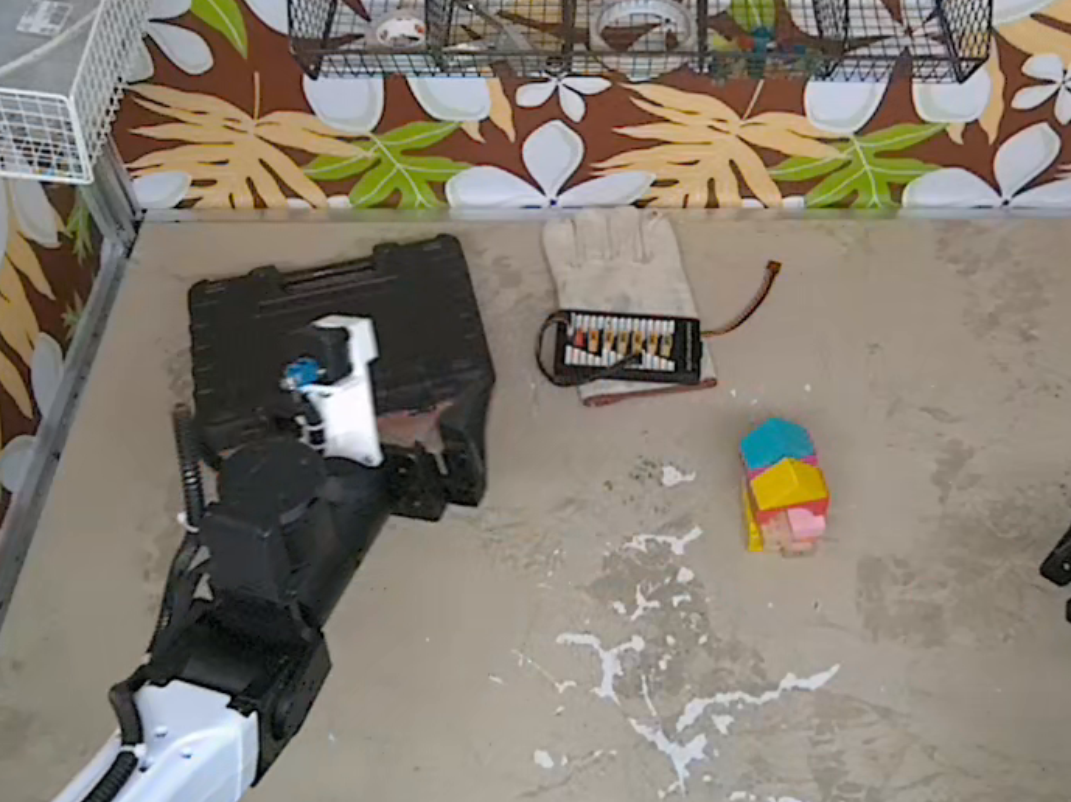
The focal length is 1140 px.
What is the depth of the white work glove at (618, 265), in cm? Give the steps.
Opposite edges: (552, 265), (683, 265)
Actual size ≈ 13.4 cm
Size in the image = 683 − 552 = 131 px
Depth = focal length × actual size ÷ size in the image = 1140 × 13.4 ÷ 131 = 116.6 cm
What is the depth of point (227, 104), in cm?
114.8
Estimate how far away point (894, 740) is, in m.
0.879
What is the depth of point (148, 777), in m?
0.526
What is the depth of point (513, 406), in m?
1.071
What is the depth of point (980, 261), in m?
1.187
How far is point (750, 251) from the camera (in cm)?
119.8
